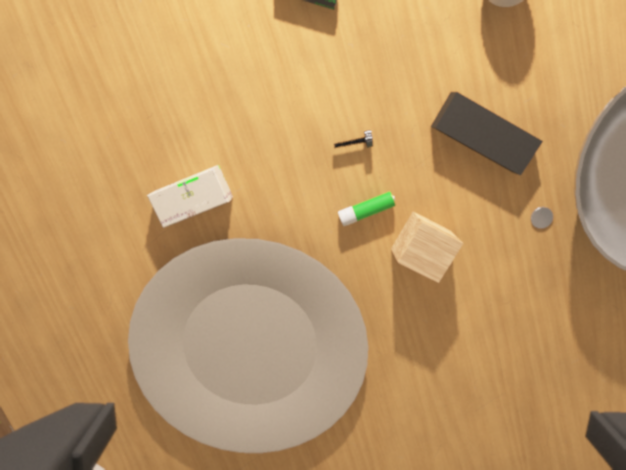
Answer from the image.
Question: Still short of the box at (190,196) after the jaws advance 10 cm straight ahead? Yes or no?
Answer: yes

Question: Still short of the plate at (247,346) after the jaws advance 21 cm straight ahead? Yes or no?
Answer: yes

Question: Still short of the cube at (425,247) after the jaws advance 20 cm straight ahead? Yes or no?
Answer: yes

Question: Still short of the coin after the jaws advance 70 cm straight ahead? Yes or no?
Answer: no

